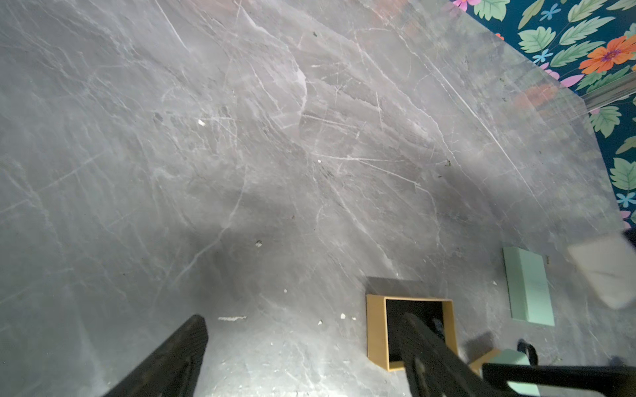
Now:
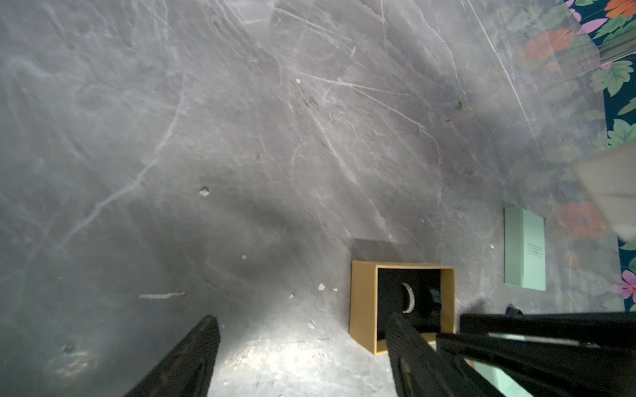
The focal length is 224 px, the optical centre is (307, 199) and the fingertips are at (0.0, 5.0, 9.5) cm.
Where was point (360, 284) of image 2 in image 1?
[373, 313]
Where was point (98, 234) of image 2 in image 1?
[195, 274]
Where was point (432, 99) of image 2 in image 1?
[424, 161]
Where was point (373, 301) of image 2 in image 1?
[384, 328]
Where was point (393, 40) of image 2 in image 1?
[388, 122]
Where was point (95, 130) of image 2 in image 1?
[196, 207]
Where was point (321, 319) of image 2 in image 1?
[344, 342]
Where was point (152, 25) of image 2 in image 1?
[228, 139]
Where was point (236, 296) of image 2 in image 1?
[280, 321]
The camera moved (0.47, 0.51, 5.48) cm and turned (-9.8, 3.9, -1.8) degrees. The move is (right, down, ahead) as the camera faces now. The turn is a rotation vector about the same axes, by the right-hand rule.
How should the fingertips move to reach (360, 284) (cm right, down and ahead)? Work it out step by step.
Match in image 1: (373, 313)
Lens distortion: small, but non-square pixels can throw off triangulation
Estimated depth ≈ 14.8 cm
Right of the camera ≈ 3.5 cm
Down from the camera ≈ 5.3 cm
Offset = (right, down, depth) − fingertips = (3.5, 5.3, 14.8) − (0.0, 5.0, 9.5) = (3.5, 0.3, 5.3) cm
Between the fingers? no
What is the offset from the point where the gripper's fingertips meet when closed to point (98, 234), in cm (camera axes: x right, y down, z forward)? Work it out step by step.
Match in image 1: (195, 274)
Lens distortion: small
With the camera's turn undone = (195, 274) rotated by (9.8, -3.9, 1.8) degrees = (179, 232)
Disparity in x = 179 − 98 = 81 px
Pixels from centre = 179 − 307 = -128 px
Depth = (focal length × move right − pixels from centre × move ahead) / disparity = (224 × 0.47 − (-128) × 5.48) / 81 = (105.28 − (-701.44)) / 81 = 806.72 / 81 = 10.0 cm
Right of the camera ≈ -9.3 cm
Down from the camera ≈ 1.4 cm
Offset = (right, down, depth) − fingertips = (-9.3, 1.4, 10.0) − (0.0, 5.0, 9.5) = (-9.3, -3.6, 0.5) cm
Between the fingers? no
